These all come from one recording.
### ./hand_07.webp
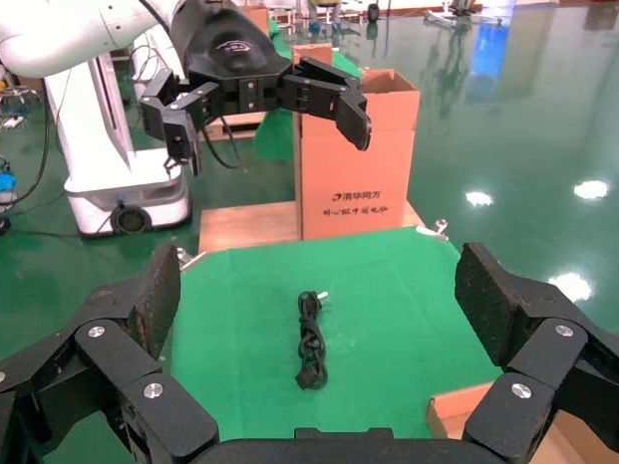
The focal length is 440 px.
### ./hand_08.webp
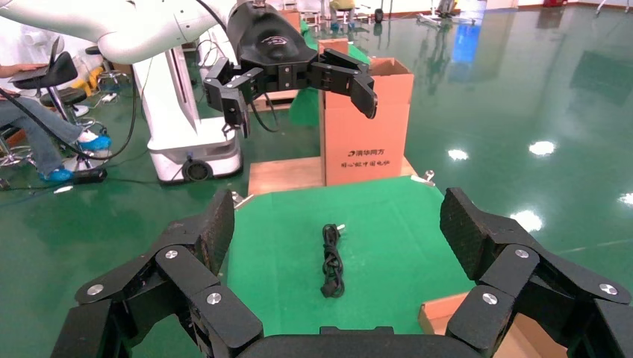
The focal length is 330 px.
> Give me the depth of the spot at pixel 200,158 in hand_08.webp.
roughly 7.2 ft
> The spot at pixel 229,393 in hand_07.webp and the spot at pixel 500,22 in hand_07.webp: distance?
roughly 20.7 ft
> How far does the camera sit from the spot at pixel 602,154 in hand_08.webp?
roughly 7.4 ft
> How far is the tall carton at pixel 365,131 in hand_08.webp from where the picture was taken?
roughly 5.1 ft
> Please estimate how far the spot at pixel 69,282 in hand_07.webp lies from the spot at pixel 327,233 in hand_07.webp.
roughly 4.0 ft
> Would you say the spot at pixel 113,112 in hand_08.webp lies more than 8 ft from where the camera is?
yes
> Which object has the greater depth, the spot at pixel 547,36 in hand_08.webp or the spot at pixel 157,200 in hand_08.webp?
the spot at pixel 547,36 in hand_08.webp
